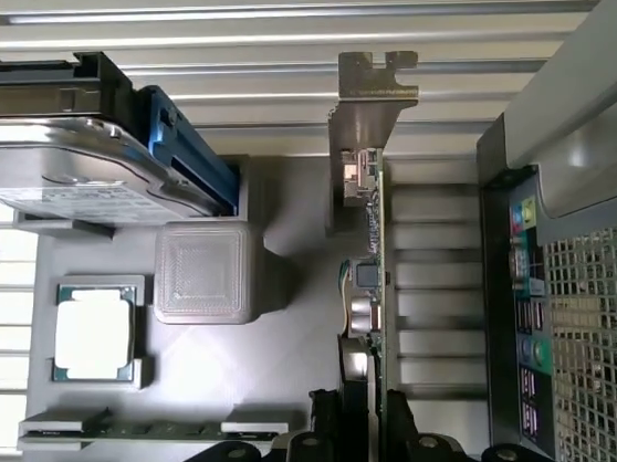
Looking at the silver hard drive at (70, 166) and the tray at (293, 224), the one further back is the tray.
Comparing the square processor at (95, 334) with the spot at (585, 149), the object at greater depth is the square processor at (95, 334).
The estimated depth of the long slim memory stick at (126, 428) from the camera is 24.2 cm.
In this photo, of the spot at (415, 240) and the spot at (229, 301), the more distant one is the spot at (415, 240).
